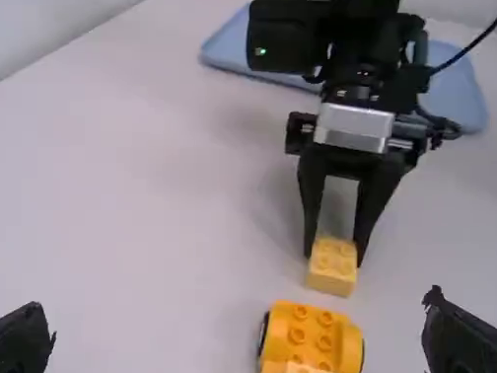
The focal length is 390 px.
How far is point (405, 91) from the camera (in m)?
0.260
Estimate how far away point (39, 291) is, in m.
0.258
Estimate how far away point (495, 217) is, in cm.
36.3
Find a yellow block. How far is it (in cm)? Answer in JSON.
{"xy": [332, 267], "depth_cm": 27.8}
